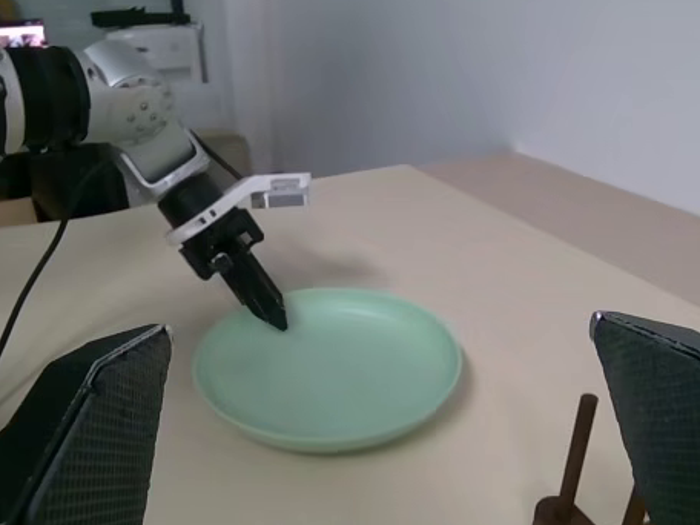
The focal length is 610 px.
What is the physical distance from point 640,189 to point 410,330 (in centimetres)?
46.8

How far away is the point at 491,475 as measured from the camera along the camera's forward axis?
1.122 ft

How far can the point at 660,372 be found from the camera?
3.28 inches

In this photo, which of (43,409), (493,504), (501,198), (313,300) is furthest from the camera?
(501,198)

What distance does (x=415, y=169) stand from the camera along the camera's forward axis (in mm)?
894

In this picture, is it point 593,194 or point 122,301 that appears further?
point 593,194

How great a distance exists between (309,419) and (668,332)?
317 mm

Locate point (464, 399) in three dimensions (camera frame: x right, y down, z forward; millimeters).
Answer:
(76, 92, 401)

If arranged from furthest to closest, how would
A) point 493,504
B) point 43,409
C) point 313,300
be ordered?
point 313,300, point 493,504, point 43,409

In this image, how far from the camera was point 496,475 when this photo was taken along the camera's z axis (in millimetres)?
342

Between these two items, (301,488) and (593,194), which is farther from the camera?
(593,194)

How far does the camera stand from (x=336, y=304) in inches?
19.94

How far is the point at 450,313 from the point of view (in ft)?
1.667

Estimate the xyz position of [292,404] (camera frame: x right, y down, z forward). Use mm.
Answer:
(-39, 95, 397)

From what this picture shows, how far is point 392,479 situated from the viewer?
33.7cm

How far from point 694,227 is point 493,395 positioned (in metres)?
0.408

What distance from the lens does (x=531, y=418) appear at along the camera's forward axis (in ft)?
1.260

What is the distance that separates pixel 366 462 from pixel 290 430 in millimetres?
53

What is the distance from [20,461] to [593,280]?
1.853 ft

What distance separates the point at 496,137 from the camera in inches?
38.47

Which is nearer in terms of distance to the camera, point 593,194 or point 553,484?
point 553,484

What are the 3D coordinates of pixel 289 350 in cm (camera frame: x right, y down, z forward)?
(-4.7, 6.8, 45.9)

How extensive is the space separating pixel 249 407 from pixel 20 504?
13.77 inches
